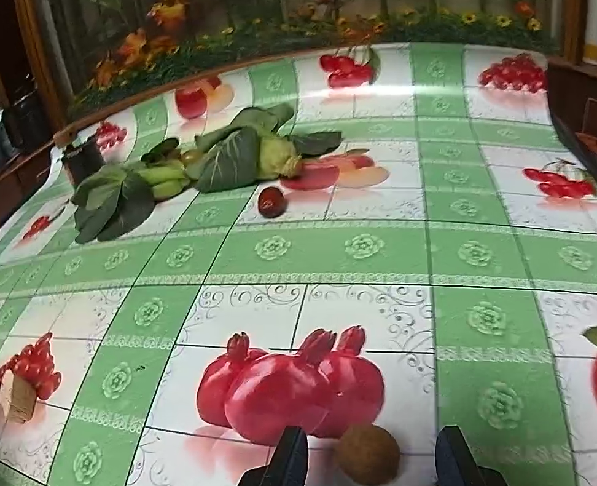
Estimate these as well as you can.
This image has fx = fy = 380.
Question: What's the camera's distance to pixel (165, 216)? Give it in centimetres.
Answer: 32.8

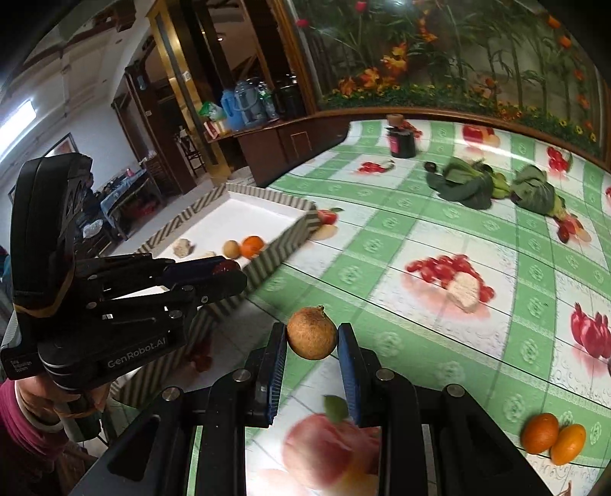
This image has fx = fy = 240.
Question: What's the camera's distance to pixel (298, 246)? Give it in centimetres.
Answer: 29.5

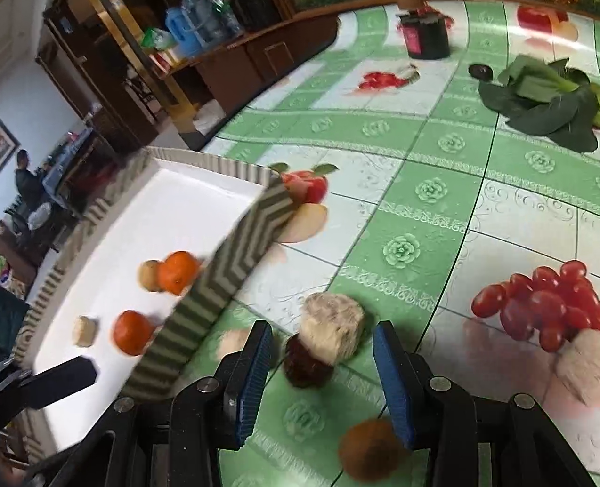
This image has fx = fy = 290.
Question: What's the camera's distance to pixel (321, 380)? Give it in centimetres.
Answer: 12.5

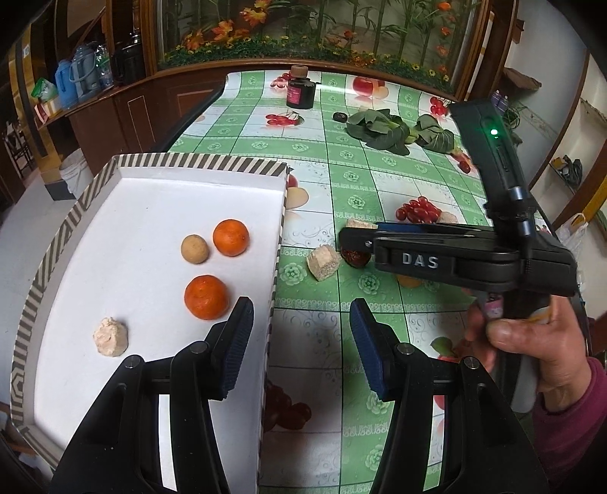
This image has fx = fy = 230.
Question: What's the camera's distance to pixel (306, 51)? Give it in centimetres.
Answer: 90.6

